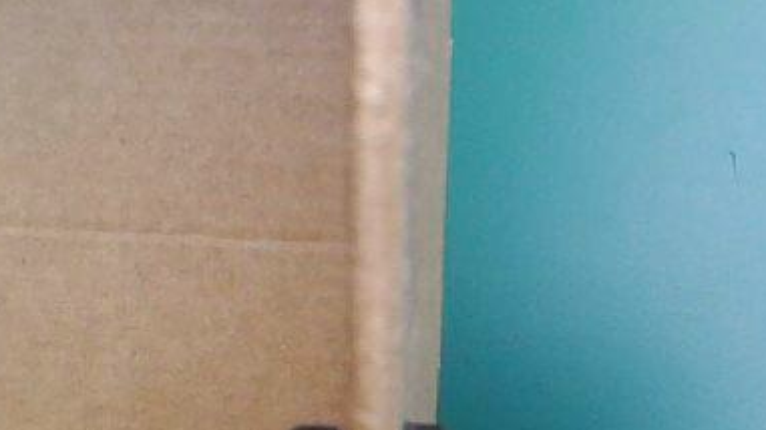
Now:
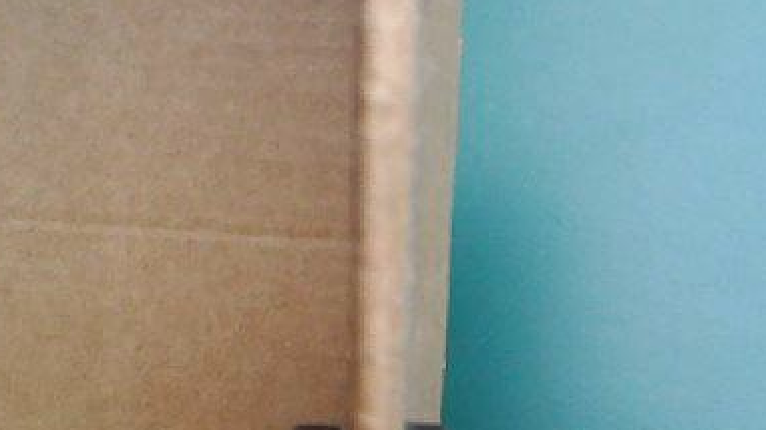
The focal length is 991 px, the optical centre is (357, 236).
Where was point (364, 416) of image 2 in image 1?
moved
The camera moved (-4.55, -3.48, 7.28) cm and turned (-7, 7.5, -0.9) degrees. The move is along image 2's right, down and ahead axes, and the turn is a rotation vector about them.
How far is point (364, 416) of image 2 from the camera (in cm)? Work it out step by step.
Same point in image 1: it moved, so can't triangulate
Estimated depth ~ 9.7 cm
